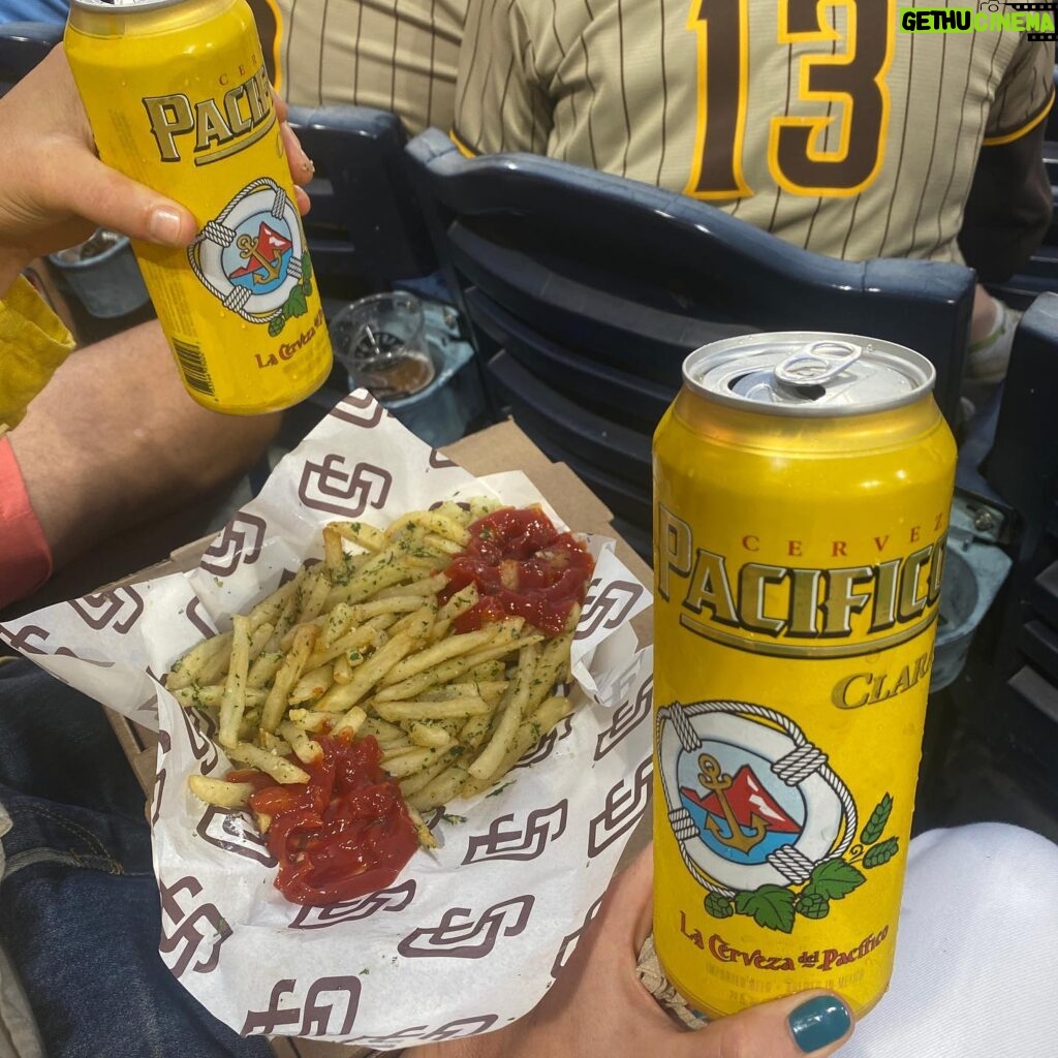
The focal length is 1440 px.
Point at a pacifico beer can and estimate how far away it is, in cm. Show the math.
Location: (791, 660)
Edge pixels: (765, 999), (812, 338)
Span in pixels = √((812 − 765)² + (999 − 338)²) = 663 px
Physical span ≈ 16.7 cm
Distance from the camera = focal length × physical span ÷ span in pixels = 1440 × 16.7 ÷ 663 = 36.3 cm
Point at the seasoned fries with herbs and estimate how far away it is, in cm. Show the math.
Location: (398, 654)
Edge pixels: (191, 778), (588, 578)
Span in pixels = √((588 − 191)² + (778 − 578)²) = 445 px
Physical span ≈ 18.0 cm
Distance from the camera = focal length × physical span ÷ span in pixels = 1440 × 18.0 ÷ 445 = 58.2 cm
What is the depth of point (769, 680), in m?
0.361
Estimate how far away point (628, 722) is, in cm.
55.7
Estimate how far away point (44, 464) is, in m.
0.684
